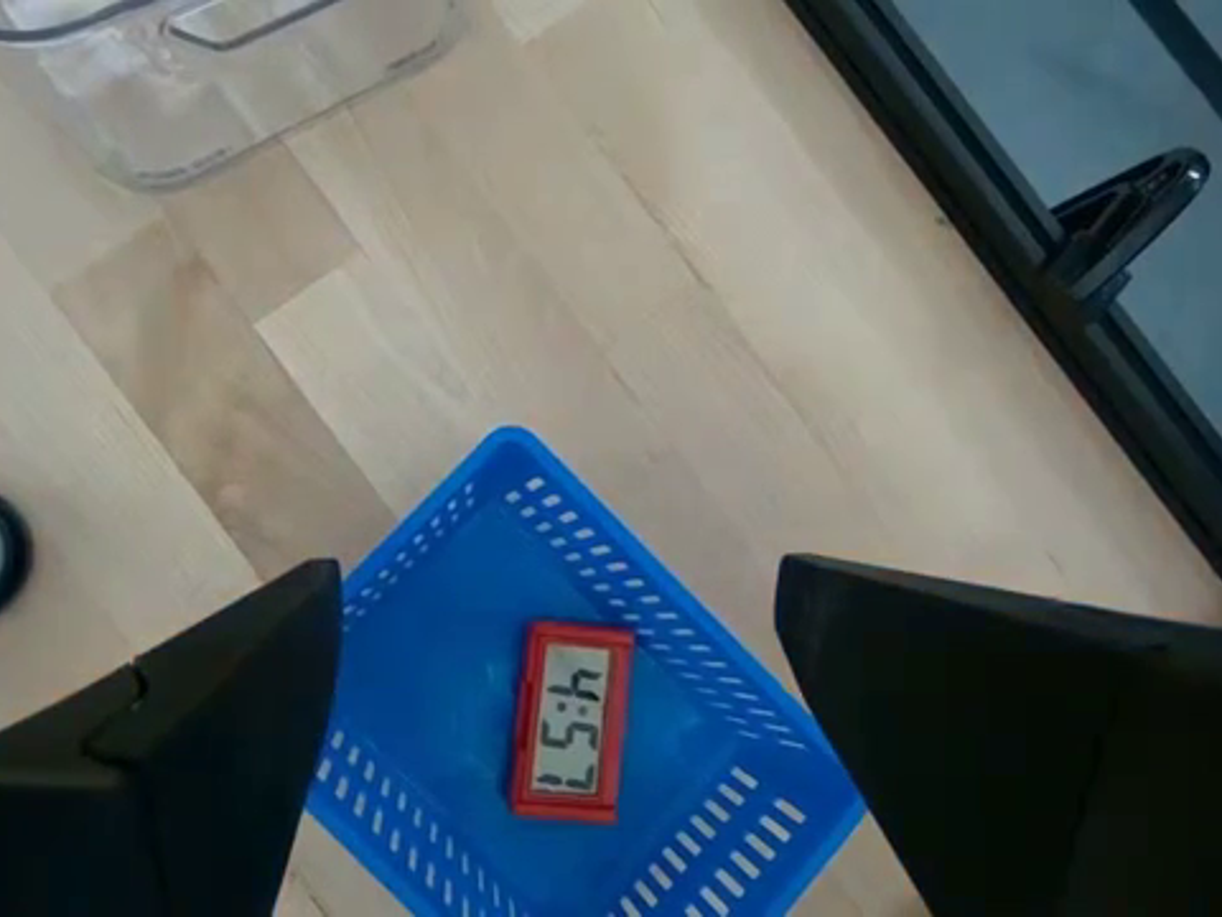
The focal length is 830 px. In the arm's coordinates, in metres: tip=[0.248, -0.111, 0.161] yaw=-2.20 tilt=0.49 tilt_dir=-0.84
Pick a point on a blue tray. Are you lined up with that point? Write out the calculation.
Blue tray: at (444, 510)
Where the gripper would land: (467, 573)
Offset right in the picture ≈ -0.011 m
Offset up in the picture ≈ 0.020 m
Picture right, in the arm's axes = (cos(yaw), sin(yaw)) = (cos(-2.20), sin(-2.20)) = (-0.589, -0.808)
Picture up, in the arm's axes = (-sin(yaw), cos(yaw)) = (0.808, -0.589)
Move = offset right × picture right + offset up × picture up = -0.011 × (-0.589, -0.808) + 0.020 × (0.808, -0.589) = (0.023, -0.003) m
Goal = tip + move = (0.248, -0.111) + (0.023, -0.003) = (0.271, -0.114) m
Distance to move = √(0.023² + (-0.003)²) = 0.023 m
Lined up (within 0.02 m)? 0.023 ≥ 0.02, so no
